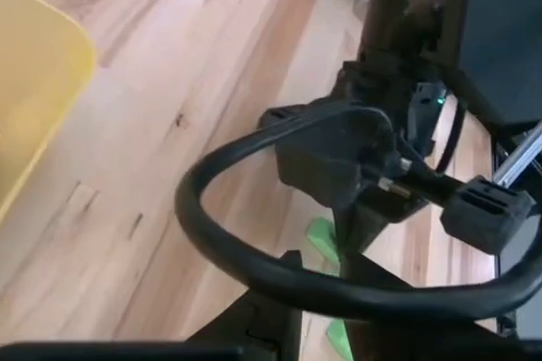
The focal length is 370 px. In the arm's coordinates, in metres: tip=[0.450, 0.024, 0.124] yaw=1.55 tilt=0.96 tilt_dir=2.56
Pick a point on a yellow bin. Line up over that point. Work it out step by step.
Yellow bin: pixel (9, 53)
Where the gripper would land: (165, 310)
Error right in the image ≈ -0.100 m
Error up in the image ≈ 0.098 m
Image right, in the arm's axes = (cos(yaw), sin(yaw)) = (cos(1.55), sin(1.55)) = (0.021, 1.000)
Image up, in the arm's axes = (-sin(yaw), cos(yaw)) = (-1.000, 0.021)
Move = error right * image right + error up * image up = -0.100 * (0.021, 1.000) + 0.098 * (-1.000, 0.021) = (-0.100, -0.098) m
Target = tip + move = (0.450, 0.024) + (-0.100, -0.098) = (0.350, -0.074) m
Length of the move = sqrt((-0.100)^2 + (-0.098)^2) = 0.140 m
Lined up already (within 0.02 m)? 0.140 >= 0.02, so no
